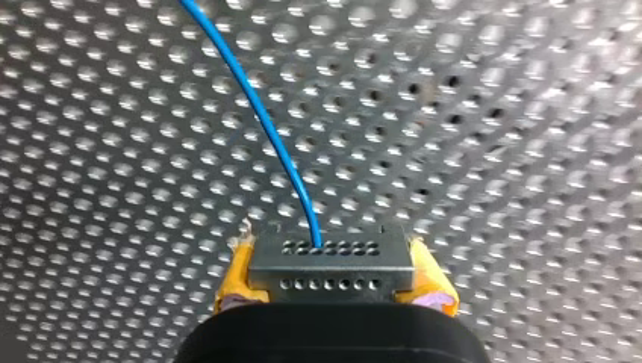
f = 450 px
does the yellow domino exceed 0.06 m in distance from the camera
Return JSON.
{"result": null}
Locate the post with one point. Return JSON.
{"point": null}
